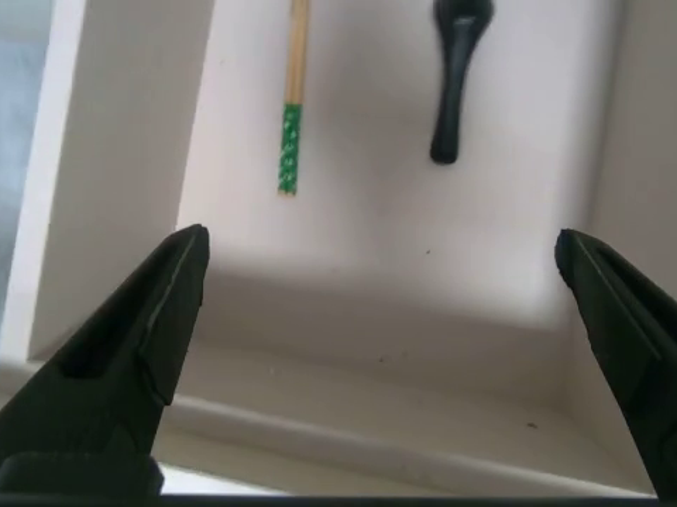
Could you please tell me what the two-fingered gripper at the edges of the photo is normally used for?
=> Grasping and picking up objects
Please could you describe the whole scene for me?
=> A camera looks down into a pale, open container that resembles a drawer, with a green-ended wooden stick and a black spoon-like utensil lying near the top of the view. Two dark gripper fingers reach in from the left and right, and a few small dark specks are visible on the container's surface. A blurry bluish-grey area can be seen outside the container at the upper left.
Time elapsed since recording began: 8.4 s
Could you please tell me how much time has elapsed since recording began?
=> 8.4 s
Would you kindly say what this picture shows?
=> It shows a white, drawer-like container holding a wooden stick with a green patterned end and a black spoon-like utensil, seen between two dark gripper fingers.
Quick one: depth of point column 85, row 68 (centimeters)? A rough figure will do.
=> 26 cm.
